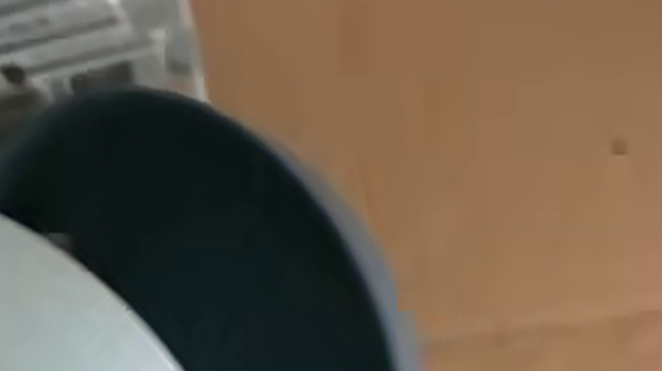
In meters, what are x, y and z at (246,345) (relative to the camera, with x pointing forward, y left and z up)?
(0.241, 0.027, -0.050)

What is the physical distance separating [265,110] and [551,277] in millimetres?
255

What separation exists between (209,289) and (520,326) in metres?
0.41

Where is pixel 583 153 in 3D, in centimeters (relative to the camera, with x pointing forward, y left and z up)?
(61.0, -18.2, 2.1)

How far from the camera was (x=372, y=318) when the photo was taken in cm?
20.9

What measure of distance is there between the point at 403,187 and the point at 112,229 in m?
0.39

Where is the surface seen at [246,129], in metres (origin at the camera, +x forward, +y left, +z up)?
(0.226, 0.025, 0.015)

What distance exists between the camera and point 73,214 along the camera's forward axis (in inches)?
10.57

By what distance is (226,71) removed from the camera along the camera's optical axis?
0.64 meters

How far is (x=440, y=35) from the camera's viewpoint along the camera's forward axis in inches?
24.67

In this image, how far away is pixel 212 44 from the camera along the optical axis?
0.65 meters

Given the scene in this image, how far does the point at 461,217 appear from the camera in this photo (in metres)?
0.62

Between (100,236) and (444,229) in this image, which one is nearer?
(100,236)

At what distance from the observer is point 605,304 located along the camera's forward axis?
1.977 feet

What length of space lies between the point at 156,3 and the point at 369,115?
0.674 feet

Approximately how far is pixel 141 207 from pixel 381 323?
3.65 inches

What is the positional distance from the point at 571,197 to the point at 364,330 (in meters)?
0.43

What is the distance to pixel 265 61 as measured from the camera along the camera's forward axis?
25.24 inches

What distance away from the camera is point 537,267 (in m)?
0.61
